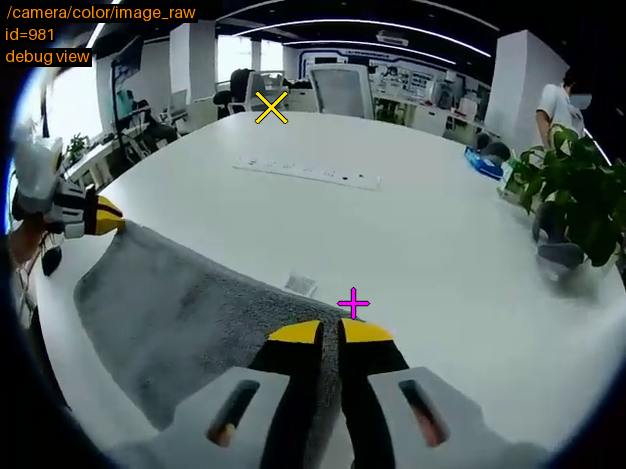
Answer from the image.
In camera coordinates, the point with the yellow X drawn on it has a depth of 1974 mm.
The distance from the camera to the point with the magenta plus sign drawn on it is 183 mm.
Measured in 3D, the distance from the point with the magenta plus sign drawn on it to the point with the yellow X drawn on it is 2363 mm.
